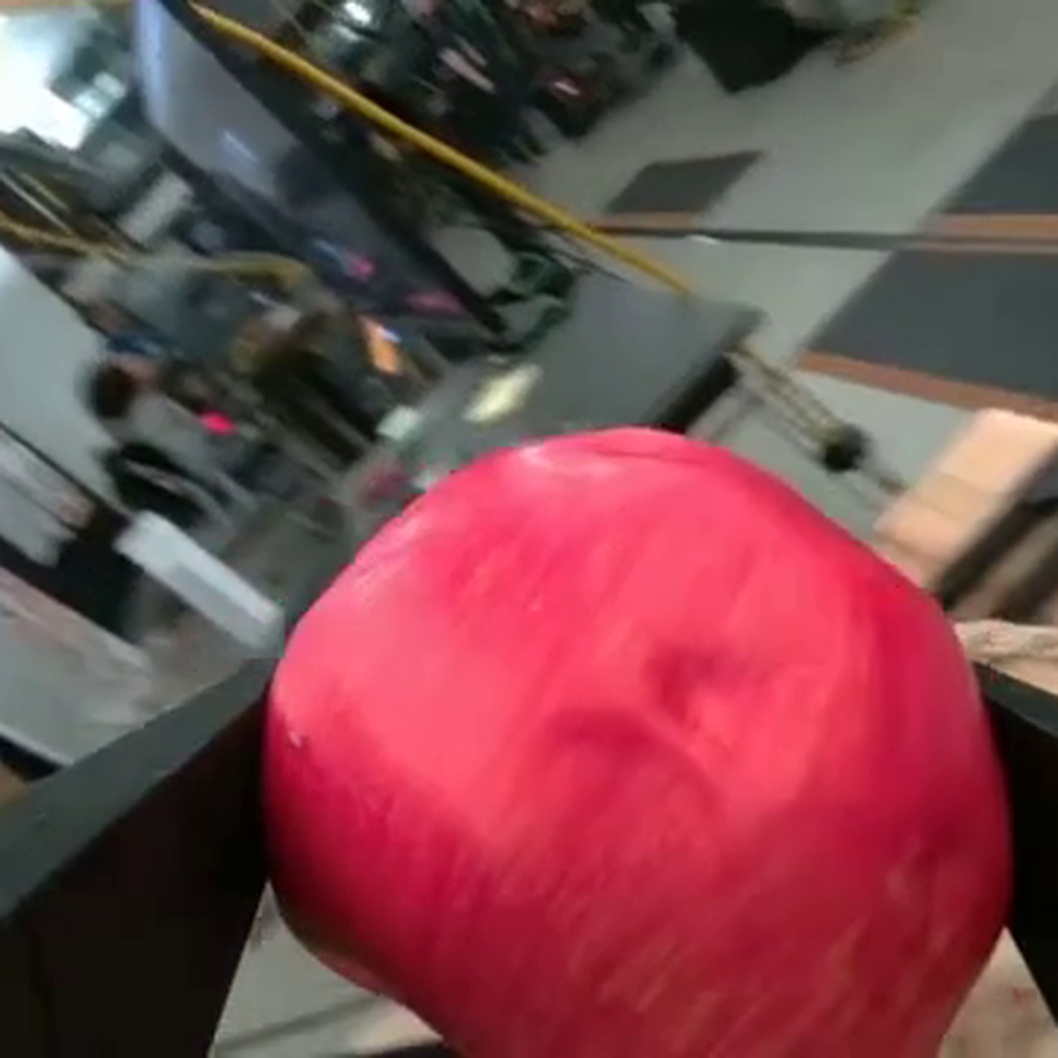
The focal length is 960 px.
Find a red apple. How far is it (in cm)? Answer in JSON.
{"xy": [633, 733], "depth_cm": 7.9}
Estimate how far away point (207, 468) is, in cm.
364.2
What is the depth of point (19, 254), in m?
4.013
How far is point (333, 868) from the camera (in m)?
0.083
